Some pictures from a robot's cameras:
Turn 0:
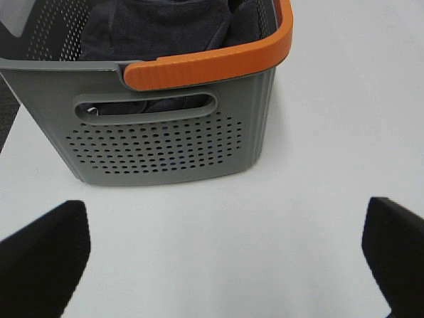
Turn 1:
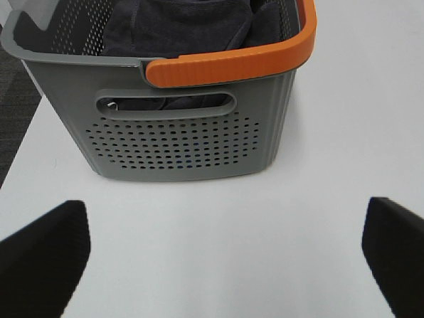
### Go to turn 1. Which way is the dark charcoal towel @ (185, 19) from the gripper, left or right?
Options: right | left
left

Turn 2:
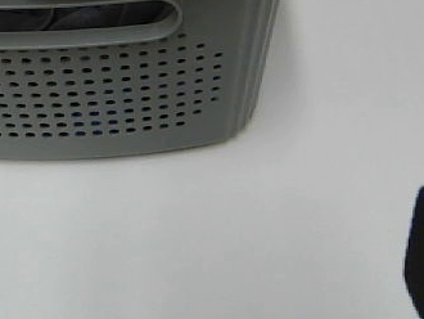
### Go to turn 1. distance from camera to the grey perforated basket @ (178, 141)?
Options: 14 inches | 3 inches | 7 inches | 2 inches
14 inches

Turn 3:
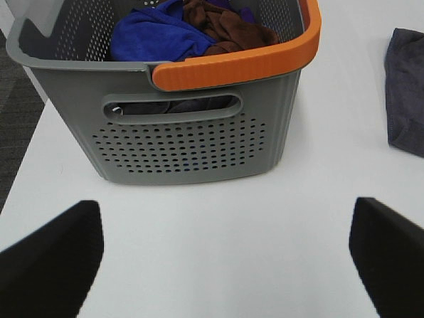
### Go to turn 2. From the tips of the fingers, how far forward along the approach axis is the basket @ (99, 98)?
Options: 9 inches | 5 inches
9 inches

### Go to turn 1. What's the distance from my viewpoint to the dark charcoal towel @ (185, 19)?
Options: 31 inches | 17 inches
17 inches

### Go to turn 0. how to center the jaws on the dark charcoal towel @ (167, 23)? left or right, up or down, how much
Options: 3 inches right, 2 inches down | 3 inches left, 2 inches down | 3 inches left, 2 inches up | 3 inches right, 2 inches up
3 inches left, 2 inches up

